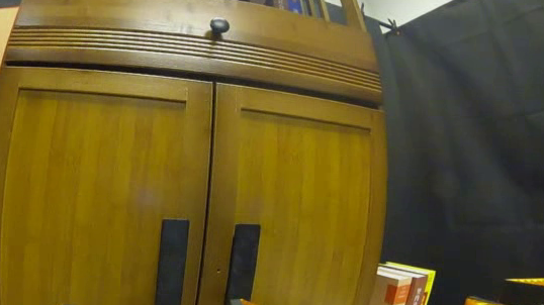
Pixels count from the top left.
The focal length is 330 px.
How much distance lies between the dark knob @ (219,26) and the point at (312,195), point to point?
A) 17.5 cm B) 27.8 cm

B

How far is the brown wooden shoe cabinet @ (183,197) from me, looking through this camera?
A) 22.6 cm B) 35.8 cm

B

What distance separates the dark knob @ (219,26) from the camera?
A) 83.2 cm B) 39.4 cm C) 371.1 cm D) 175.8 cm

B

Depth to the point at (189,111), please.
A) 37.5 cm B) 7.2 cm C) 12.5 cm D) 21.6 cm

A

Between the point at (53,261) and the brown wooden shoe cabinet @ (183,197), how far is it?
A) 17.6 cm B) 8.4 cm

A

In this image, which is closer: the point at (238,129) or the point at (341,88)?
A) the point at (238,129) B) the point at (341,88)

A

